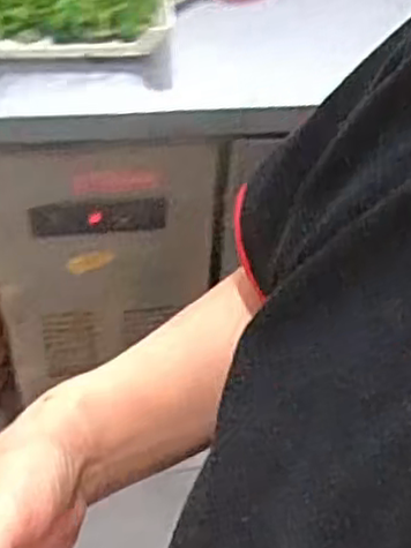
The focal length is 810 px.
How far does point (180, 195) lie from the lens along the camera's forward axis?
1033mm

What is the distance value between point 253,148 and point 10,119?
0.286m

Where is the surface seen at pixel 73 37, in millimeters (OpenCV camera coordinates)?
(-152, -273, 940)

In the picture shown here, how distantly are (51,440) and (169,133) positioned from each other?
64.8 cm

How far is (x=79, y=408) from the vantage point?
34.9cm

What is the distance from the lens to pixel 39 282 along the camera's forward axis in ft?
3.677

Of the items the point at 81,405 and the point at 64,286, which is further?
the point at 64,286

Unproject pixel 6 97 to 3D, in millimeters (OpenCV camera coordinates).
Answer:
(-218, -194, 900)

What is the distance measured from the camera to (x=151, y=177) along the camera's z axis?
998 millimetres

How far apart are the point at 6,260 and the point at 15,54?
280mm

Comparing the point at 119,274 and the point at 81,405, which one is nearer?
the point at 81,405

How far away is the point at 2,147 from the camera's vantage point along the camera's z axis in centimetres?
92.5

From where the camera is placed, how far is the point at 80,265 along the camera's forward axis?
1.107 m

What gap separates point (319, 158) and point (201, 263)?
2.675 ft

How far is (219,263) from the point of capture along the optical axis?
114.0 cm

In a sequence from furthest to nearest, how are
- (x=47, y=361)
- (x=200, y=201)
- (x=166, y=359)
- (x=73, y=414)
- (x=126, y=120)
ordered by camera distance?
(x=47, y=361) > (x=200, y=201) > (x=126, y=120) > (x=166, y=359) > (x=73, y=414)

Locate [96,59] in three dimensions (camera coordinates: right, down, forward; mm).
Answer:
(-127, -251, 949)

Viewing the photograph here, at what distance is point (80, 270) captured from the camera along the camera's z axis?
43.82 inches

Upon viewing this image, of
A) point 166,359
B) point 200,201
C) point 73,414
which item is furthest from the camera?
point 200,201

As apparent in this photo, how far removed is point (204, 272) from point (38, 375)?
315 mm

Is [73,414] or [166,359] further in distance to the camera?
[166,359]

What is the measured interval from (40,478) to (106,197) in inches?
28.52

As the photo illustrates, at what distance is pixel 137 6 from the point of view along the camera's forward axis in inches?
37.89
